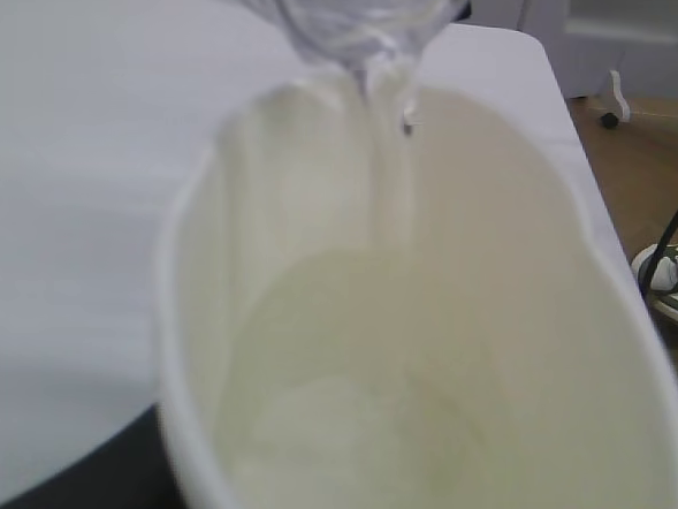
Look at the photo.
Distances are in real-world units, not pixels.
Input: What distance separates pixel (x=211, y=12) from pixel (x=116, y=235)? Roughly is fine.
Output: 26 cm or so.
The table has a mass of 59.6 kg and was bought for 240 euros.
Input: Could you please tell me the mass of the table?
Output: 59.6 kg
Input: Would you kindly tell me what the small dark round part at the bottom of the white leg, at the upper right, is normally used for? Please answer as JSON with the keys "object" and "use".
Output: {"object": "caster wheel", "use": "letting furniture or equipment roll across the floor"}
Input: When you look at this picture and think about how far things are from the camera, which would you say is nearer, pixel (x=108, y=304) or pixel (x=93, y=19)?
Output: Should be pixel (x=108, y=304).
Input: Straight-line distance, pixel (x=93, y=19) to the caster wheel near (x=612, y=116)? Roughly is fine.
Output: Best guess: 159 cm.
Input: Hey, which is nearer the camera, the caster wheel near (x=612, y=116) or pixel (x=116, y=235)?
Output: pixel (x=116, y=235)
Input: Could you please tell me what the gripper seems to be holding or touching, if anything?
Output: Apparently the white cup-like container, at lower left
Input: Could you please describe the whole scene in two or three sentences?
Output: A large, blurry white cup-like container fills much of the view, with a clear stream of liquid seeming to pour into it from a transparent vessel above. It appears to be over a white tabletop. On the right, a brown floor, a shoe and a white leg with a dark wheel can be seen.
